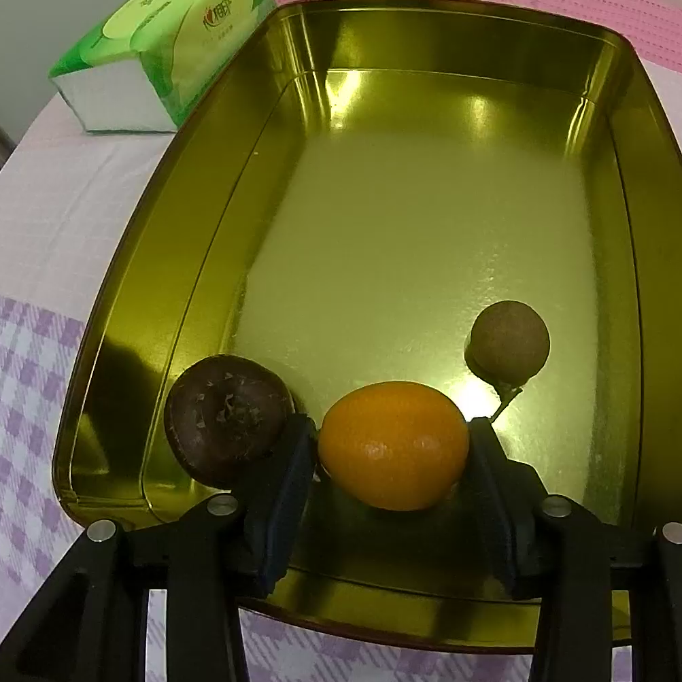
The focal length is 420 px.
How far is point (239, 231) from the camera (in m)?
0.164
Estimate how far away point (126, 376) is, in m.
0.117
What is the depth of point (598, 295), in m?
0.145
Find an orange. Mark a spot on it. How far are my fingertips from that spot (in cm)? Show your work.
Where the fingertips would meet: at (386, 426), depth: about 13.1 cm
Orange: at (391, 441), depth: about 9.8 cm
Forward = object depth - fingertip depth = 9.8 - 13.1 = -3.3 cm
Right of the fingertips: about 0.1 cm
Down from the fingertips: about -0.5 cm
Total distance = sqrt(forward^2 + right^2 + down^2) = sqrt((-3.3)^2 + 0.1^2 + (-0.5)^2) = 3.3 cm
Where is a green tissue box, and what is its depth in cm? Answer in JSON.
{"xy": [141, 70], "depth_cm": 15.8}
